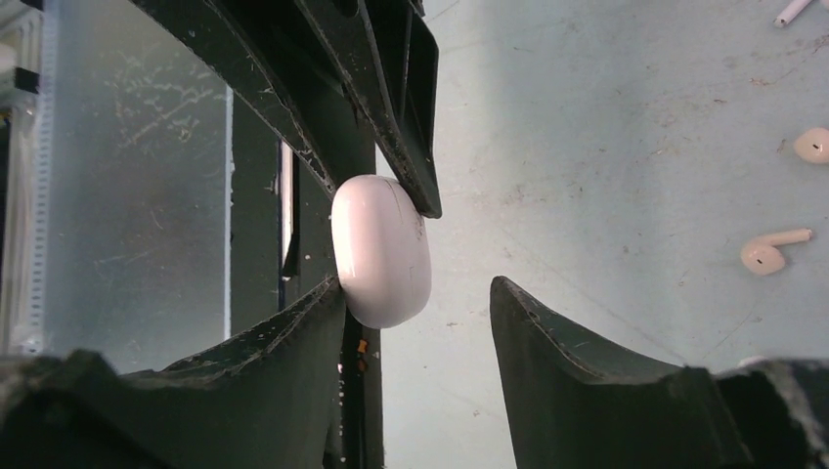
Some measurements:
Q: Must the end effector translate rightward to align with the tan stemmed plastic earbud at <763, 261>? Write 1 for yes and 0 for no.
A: 1
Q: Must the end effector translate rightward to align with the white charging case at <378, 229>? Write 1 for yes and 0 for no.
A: 0
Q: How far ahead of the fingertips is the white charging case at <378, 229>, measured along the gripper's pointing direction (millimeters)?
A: Close to 7 mm.
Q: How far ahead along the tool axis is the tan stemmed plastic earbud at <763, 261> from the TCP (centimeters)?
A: The tan stemmed plastic earbud at <763, 261> is 3.8 cm ahead.
